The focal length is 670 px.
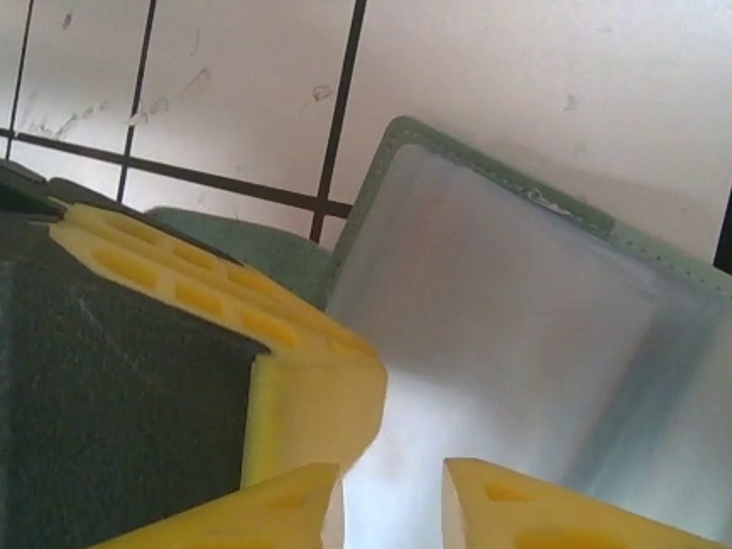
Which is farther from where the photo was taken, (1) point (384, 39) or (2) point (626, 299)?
(1) point (384, 39)

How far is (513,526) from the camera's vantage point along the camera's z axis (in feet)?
0.233

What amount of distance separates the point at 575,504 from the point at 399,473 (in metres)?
0.082

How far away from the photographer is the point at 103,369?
0.279 feet

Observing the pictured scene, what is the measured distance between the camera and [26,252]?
0.082 metres

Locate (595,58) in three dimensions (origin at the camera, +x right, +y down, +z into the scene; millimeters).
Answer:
(47, -44, 133)

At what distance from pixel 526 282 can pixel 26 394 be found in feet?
0.304

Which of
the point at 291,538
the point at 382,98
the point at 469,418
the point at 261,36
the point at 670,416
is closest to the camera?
the point at 291,538

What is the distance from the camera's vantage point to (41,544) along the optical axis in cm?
8.8

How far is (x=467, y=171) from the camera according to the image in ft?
0.494

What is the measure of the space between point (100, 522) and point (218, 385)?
0.024 m

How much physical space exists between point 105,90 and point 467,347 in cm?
18.4

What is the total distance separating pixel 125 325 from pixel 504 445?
8.3cm

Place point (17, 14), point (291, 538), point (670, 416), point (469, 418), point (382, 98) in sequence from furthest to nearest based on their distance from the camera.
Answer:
point (17, 14)
point (382, 98)
point (469, 418)
point (670, 416)
point (291, 538)

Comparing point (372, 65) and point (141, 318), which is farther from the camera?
point (372, 65)

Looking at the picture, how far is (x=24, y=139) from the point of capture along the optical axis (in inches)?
11.58

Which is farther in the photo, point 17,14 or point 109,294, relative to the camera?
point 17,14

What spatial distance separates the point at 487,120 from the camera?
14.8 cm

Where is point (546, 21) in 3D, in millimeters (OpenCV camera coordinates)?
(39, -54, 140)

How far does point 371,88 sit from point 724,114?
3.31 inches

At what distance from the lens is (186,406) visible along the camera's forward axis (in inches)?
3.53

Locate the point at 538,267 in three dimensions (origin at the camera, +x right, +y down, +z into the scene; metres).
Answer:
(0.035, -0.001, 0.136)

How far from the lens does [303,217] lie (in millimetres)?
184
